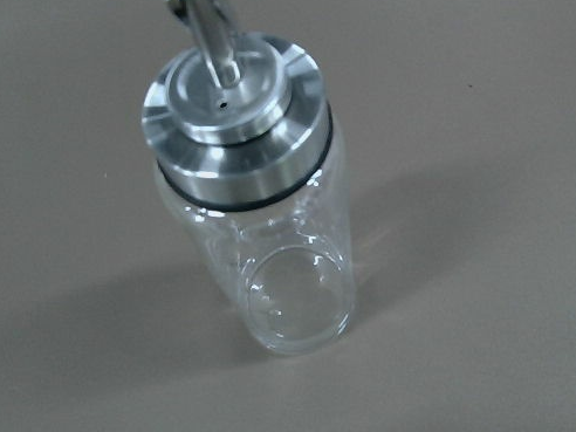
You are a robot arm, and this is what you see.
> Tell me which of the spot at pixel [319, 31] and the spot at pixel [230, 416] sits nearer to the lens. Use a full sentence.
For the spot at pixel [319, 31] versus the spot at pixel [230, 416], closer to the camera is the spot at pixel [230, 416].
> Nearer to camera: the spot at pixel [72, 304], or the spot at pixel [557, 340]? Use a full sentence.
In the comparison between the spot at pixel [72, 304] and the spot at pixel [557, 340], the closer to the camera is the spot at pixel [557, 340].
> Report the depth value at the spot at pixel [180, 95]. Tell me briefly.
The depth of the spot at pixel [180, 95] is 5.6 inches.
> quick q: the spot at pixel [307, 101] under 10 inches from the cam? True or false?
True.
